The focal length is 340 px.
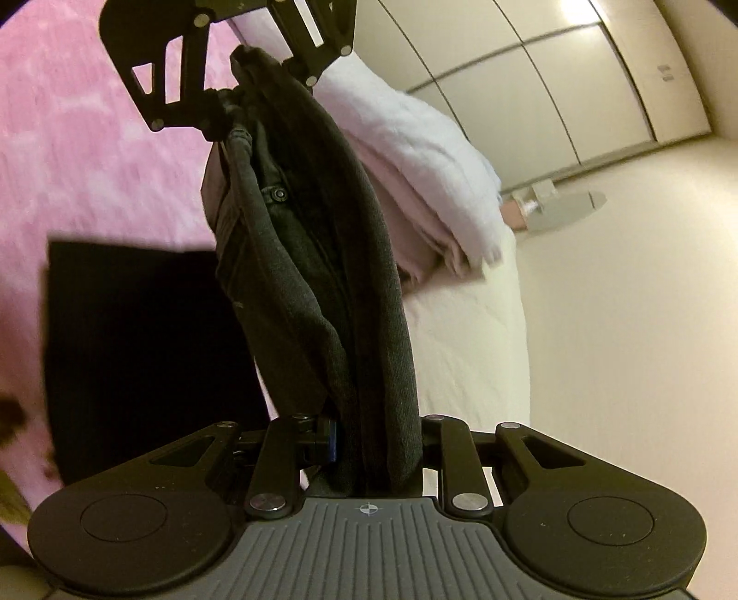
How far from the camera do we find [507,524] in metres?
0.046

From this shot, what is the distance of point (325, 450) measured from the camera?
0.295 feet

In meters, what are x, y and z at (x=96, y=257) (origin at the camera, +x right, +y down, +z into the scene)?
(-0.297, -0.067, 0.291)

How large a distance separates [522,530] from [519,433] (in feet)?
0.140

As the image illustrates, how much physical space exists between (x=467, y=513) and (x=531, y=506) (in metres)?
0.012

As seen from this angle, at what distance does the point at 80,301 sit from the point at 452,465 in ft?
1.228

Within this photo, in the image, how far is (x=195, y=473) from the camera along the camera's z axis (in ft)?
0.197

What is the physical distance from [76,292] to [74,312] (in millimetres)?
22

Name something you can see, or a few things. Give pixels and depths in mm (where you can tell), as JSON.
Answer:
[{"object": "pink blanket", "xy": [92, 139]}, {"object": "black folded garment", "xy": [139, 346], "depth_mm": 316}, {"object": "jeans", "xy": [323, 301]}, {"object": "small round table", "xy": [566, 207]}]

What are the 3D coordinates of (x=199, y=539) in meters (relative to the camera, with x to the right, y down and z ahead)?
(-0.026, 0.035, 0.041)

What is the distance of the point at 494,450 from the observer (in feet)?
0.272

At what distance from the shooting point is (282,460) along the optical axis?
0.071 m

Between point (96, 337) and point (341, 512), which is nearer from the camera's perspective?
point (341, 512)

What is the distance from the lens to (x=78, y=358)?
252mm

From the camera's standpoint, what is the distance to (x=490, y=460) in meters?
0.083

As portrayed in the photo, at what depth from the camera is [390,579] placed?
1.47 inches

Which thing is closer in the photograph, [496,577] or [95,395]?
[496,577]
